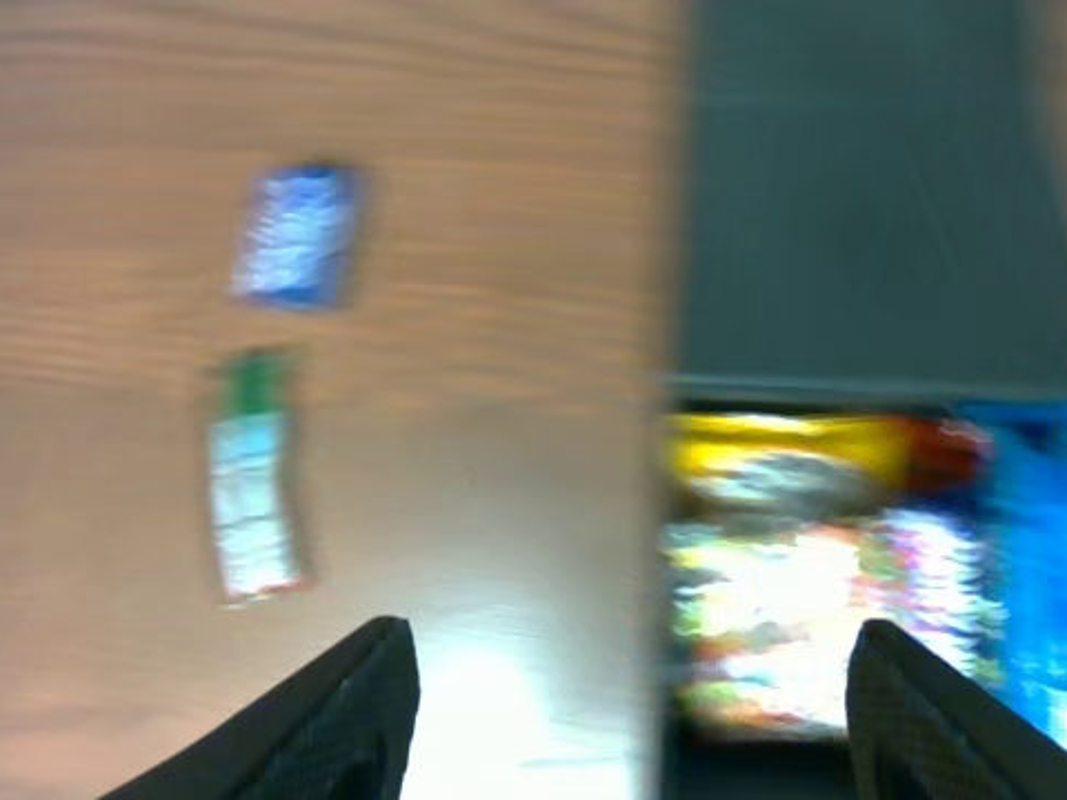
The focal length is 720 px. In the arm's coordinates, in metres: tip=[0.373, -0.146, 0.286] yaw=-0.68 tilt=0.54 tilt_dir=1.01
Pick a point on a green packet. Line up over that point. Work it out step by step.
Green packet: pixel (252, 530)
Going straight down, the gripper lands at: (660, 507)
Error right in the picture ≈ -0.235 m
Error up in the picture ≈ -0.018 m
Picture right, in the arm's axes = (cos(yaw), sin(yaw)) = (cos(-0.68), sin(-0.68)) = (0.778, -0.629)
Picture up, in the arm's axes = (-sin(yaw), cos(yaw)) = (0.629, 0.778)
Move = error right × picture right + error up × picture up = -0.235 × (0.778, -0.629) + (-0.018) × (0.629, 0.778) = (-0.194, 0.134) m
New position = tip + move = (0.373, -0.146) + (-0.194, 0.134) = (0.179, -0.012) m
Length of the move = √((-0.194)² + 0.134²) = 0.236 m
Lined up already (within 0.02 m)? 0.236 ≥ 0.02, so no
